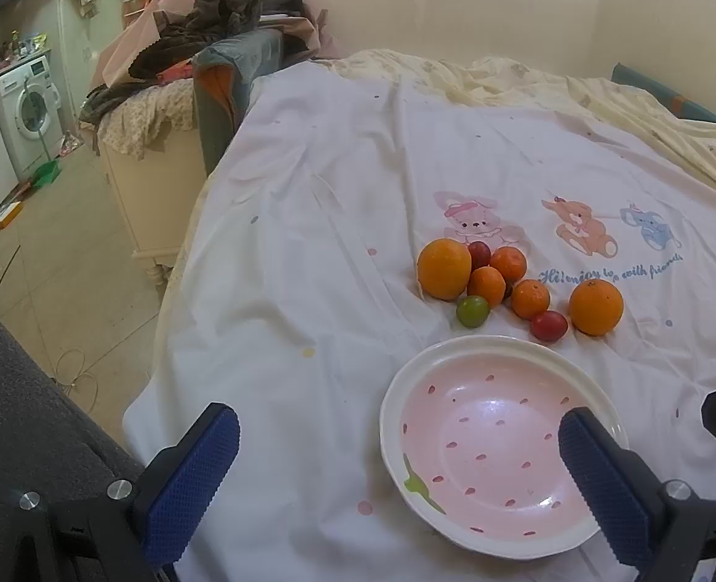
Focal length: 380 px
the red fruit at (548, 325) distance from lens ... 13.5 inches
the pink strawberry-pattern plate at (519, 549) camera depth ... 6.9 inches
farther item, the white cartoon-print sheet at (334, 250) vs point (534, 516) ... The white cartoon-print sheet at (334, 250)
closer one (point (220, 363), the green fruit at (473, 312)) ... Point (220, 363)
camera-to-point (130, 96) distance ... 26.1 inches
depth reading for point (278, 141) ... 21.5 inches
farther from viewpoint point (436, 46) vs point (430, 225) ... Point (436, 46)
